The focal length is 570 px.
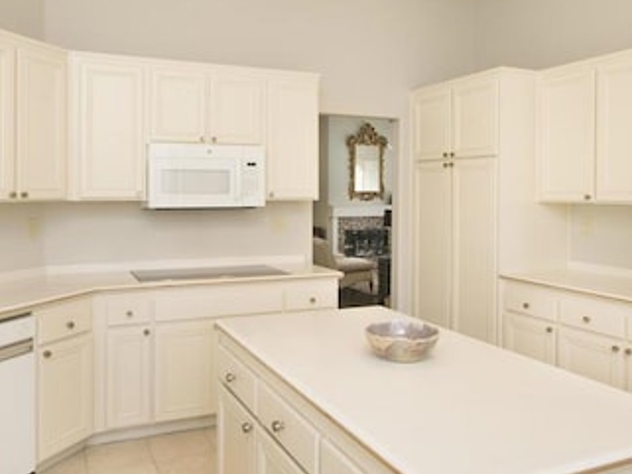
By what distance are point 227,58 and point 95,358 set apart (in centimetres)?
220

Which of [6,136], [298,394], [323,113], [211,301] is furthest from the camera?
[323,113]

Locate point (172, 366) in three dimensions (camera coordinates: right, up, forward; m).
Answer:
(-0.86, -0.77, 3.45)

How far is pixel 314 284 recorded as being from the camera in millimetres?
3781

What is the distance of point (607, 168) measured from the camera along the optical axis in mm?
3369

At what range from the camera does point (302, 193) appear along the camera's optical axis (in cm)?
397

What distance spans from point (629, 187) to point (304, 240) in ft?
7.13

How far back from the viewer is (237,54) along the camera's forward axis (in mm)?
4037

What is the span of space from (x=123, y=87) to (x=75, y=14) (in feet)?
2.17

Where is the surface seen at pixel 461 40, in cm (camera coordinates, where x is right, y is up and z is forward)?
(126, 171, 485)

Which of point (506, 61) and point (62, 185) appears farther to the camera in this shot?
point (506, 61)

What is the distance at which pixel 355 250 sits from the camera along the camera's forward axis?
631cm

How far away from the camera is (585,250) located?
12.9 ft

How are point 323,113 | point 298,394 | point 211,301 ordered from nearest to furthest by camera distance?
point 298,394 → point 211,301 → point 323,113

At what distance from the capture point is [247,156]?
371 cm

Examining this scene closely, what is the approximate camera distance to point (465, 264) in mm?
4050

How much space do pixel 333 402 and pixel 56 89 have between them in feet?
8.71

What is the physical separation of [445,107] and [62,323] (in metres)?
2.95

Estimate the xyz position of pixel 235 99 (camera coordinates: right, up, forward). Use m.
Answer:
(-0.53, 0.92, 3.71)

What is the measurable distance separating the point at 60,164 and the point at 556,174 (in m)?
3.09

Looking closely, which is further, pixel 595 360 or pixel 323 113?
pixel 323 113

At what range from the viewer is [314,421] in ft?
5.06
